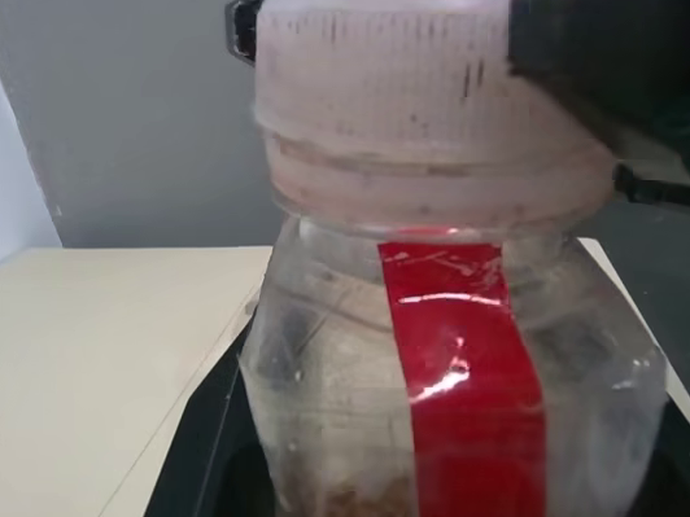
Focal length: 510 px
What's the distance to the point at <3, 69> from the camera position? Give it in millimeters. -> That's 713 mm.
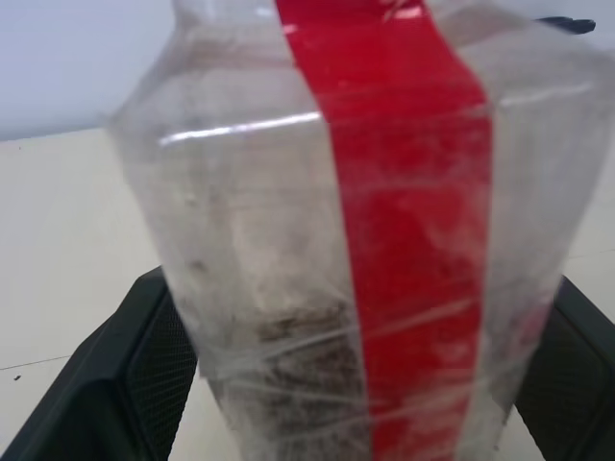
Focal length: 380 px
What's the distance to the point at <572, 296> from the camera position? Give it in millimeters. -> That's 70 mm.
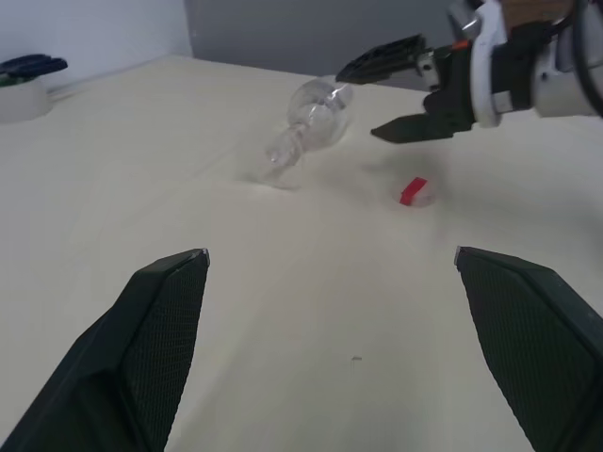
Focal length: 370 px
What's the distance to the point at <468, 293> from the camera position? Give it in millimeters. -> That's 97 mm.
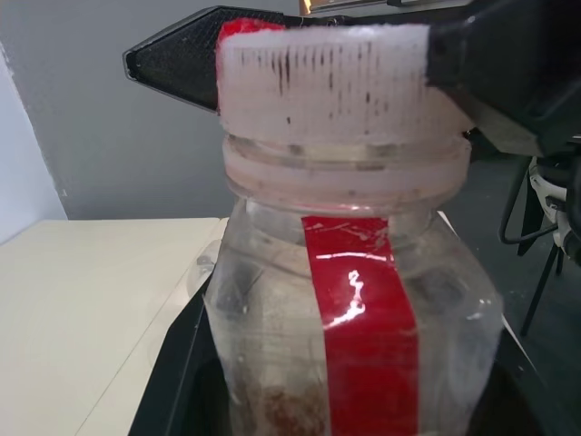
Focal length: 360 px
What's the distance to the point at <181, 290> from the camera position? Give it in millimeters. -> That's 472 mm.
